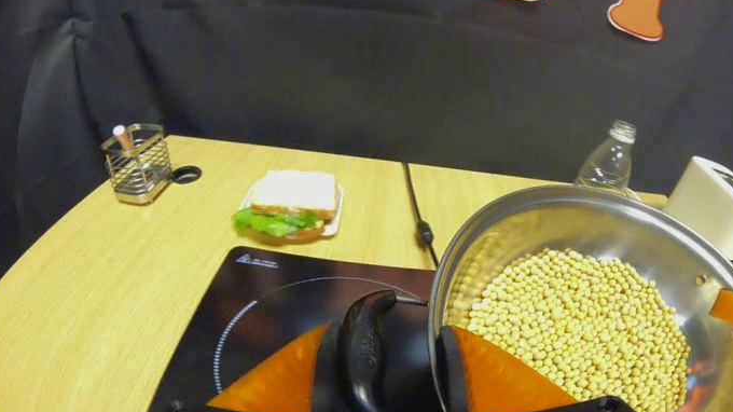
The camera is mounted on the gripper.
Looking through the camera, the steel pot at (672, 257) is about 18.0 cm away.
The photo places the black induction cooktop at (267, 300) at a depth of 28.5 cm.
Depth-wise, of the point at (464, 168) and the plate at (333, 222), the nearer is the plate at (333, 222).
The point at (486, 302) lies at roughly 19.6 cm from the camera.
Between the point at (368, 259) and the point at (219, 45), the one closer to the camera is the point at (368, 259).
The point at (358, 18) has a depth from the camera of 52.2 cm.
